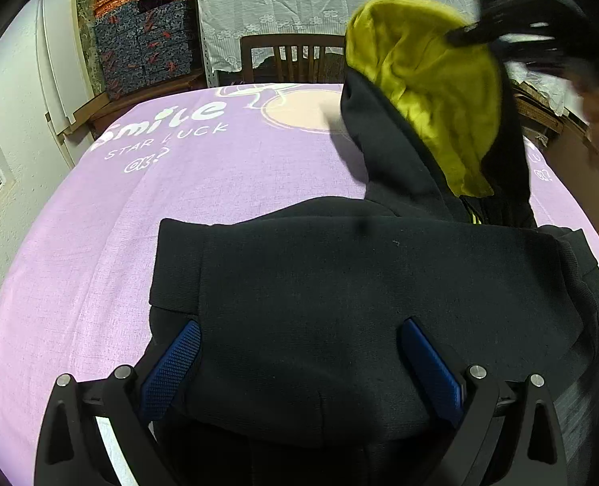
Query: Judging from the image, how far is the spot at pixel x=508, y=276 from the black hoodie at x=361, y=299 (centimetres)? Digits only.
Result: 11
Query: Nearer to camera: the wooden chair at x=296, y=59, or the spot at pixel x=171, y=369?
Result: spot at pixel x=171, y=369
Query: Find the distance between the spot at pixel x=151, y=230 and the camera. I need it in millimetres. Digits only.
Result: 164
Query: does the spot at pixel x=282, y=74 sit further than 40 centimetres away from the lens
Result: Yes.
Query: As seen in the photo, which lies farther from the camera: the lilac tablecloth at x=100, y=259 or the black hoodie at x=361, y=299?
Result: lilac tablecloth
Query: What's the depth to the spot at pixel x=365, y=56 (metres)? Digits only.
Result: 0.17
